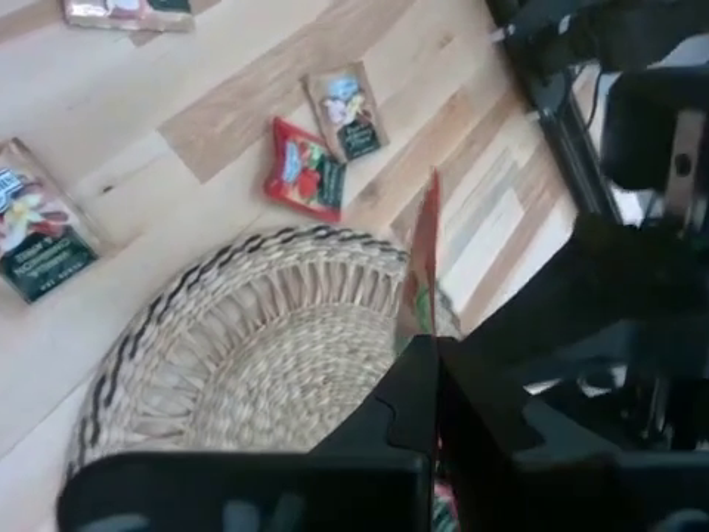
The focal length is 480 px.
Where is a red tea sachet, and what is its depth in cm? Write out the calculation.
Position in the image: (306, 179)
Endpoints: (301, 210), (312, 134)
Apparent size = √((312 − 301)² + (210 − 134)²) = 77 px
Physical size ≈ 6.4 cm
Depth = focal length × physical size / apparent size = 480 × 6.4 / 77 = 39.9 cm
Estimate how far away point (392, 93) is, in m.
0.45
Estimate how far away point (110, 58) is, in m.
0.29
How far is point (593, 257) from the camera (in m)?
0.15
